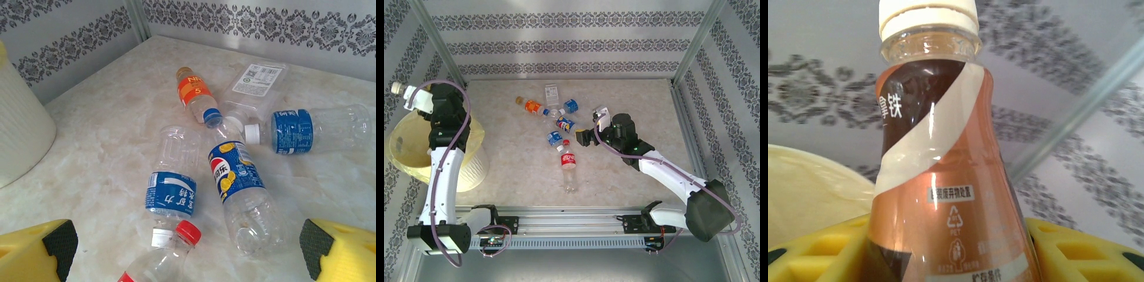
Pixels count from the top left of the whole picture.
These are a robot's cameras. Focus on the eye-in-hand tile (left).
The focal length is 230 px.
Comparing the blue-and-yellow-label bottle near [235, 175] and the surface at [34, 243], the smaller distance from the camera belongs to the surface at [34, 243].
The orange-label bottle near [194, 89] has a depth from the camera of 40.9 centimetres.
The additional distance from the camera to the surface at [29, 51], beyond the surface at [362, 152], is 25.7 centimetres.
The depth of the surface at [335, 271] is 7.4 centimetres.
The surface at [254, 123] is at a depth of 36.7 centimetres.
